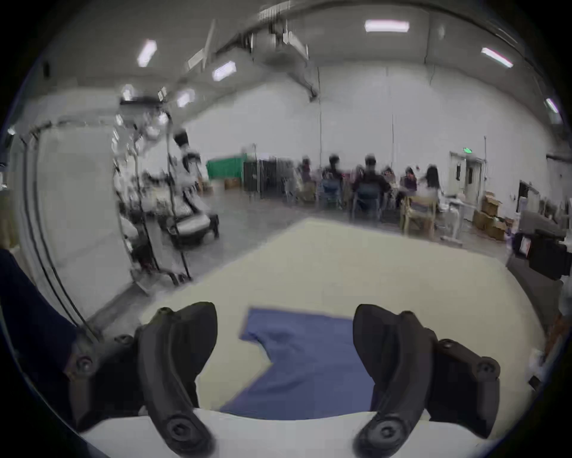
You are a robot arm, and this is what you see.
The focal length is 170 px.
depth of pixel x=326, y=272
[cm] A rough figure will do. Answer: ~77 cm
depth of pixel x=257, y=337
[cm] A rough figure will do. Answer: ~42 cm
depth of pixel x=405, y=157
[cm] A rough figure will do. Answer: ~427 cm
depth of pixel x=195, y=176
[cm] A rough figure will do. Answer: ~179 cm
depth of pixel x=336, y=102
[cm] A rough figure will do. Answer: ~480 cm
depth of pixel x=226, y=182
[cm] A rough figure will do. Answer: ~718 cm
